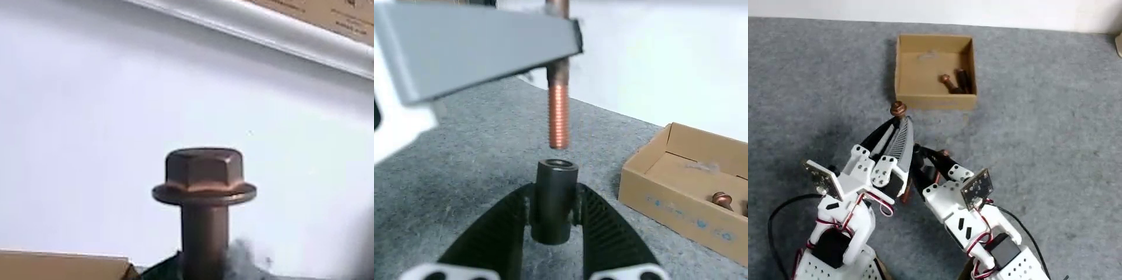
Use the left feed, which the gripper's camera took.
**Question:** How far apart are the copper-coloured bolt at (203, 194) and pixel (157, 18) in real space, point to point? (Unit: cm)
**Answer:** The segment joining the copper-coloured bolt at (203, 194) and pixel (157, 18) has a length of 43.8cm.

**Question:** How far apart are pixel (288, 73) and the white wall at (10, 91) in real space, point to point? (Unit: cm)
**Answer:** The segment joining pixel (288, 73) and the white wall at (10, 91) has a length of 27.5cm.

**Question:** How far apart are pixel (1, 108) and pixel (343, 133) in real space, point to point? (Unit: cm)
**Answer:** The segment joining pixel (1, 108) and pixel (343, 133) has a length of 36.5cm.

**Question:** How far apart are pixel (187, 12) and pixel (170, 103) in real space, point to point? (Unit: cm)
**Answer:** The segment joining pixel (187, 12) and pixel (170, 103) has a length of 8.5cm.

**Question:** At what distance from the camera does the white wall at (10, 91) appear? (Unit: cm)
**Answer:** The range from the camera to the white wall at (10, 91) is 49.0cm.

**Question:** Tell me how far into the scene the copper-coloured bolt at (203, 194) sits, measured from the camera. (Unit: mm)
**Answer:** In this image, the depth of the copper-coloured bolt at (203, 194) is roughly 113mm.

